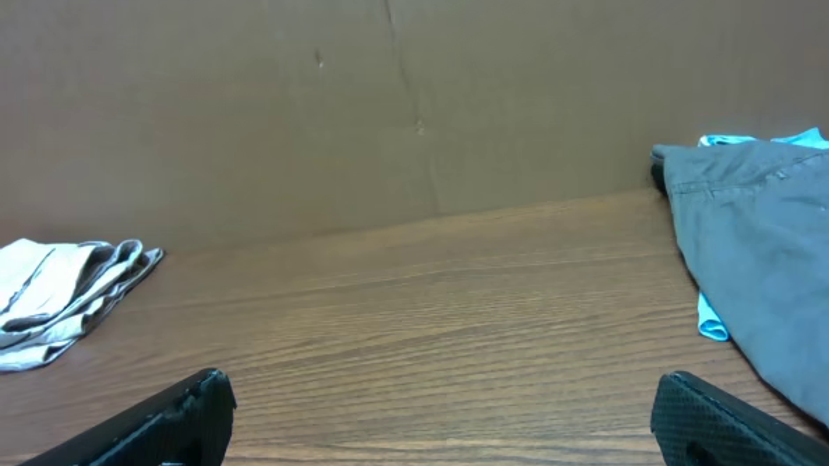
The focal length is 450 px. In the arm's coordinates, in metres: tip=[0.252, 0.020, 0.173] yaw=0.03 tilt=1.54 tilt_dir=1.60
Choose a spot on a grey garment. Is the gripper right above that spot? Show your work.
Grey garment: pixel (783, 207)
Spot straight below the gripper: below the picture
Error right in the picture ≈ 0.279 m
Error up in the picture ≈ 0.299 m
Picture right, in the arm's axes = (cos(yaw), sin(yaw)) = (cos(0.03), sin(0.03)) = (1.000, 0.030)
Picture up, in the arm's axes = (-sin(yaw), cos(yaw)) = (-0.030, 1.000)
Move = error right × picture right + error up × picture up = 0.279 × (1.000, 0.030) + 0.299 × (-0.030, 1.000) = (0.270, 0.307) m
Target = tip + move = (0.252, 0.020) + (0.270, 0.307) = (0.522, 0.327) m
Length of the move = √(0.270² + 0.307²) = 0.409 m
Lined up (within 0.02 m)? 0.409 ≥ 0.02, so no
